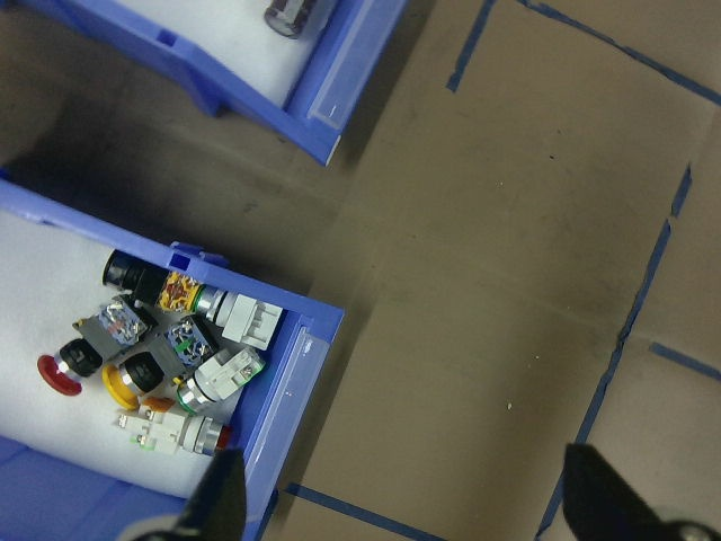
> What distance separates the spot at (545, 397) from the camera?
480 mm
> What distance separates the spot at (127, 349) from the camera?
402 mm
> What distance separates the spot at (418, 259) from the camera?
466 mm
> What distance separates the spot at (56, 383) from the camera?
391 mm
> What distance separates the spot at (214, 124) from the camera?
443 mm
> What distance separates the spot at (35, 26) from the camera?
429 mm
